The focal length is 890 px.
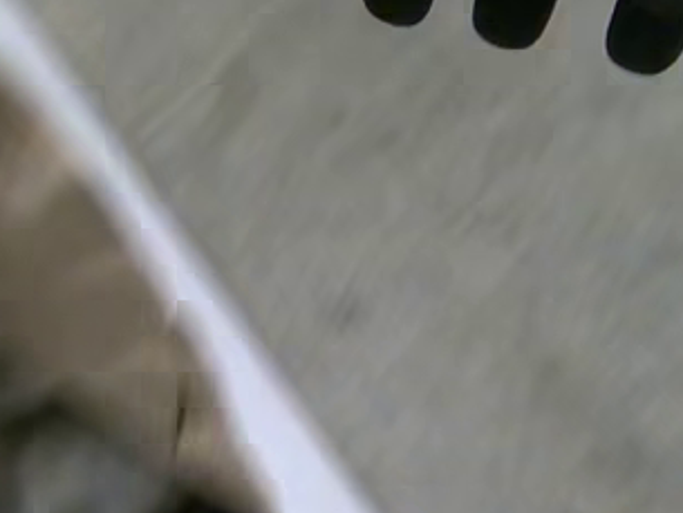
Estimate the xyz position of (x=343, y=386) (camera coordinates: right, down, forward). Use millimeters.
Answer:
(1, 93, 632)

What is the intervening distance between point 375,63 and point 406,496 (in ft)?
0.987

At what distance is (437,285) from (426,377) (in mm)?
63

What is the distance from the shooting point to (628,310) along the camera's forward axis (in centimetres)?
57.1

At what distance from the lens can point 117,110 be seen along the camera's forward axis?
698mm

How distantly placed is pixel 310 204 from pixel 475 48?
0.501ft

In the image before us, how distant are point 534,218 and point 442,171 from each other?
68mm

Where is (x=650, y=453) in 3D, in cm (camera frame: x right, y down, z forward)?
(19.1, 12.4, 56.5)

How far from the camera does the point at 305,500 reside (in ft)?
1.801

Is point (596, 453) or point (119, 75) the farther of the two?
point (119, 75)

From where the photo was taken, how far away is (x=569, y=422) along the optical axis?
1.905 ft

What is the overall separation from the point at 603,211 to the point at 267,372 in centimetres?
25.1

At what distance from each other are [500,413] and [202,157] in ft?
0.941

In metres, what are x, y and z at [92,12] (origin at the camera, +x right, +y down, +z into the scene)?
(-0.199, -0.195, 0.706)

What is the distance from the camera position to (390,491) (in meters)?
0.619

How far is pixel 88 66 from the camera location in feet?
2.320

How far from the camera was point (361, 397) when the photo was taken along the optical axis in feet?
2.057

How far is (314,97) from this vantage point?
64.2 centimetres

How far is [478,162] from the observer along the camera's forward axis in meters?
0.603

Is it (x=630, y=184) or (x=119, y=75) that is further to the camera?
(x=119, y=75)

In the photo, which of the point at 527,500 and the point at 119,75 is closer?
the point at 527,500
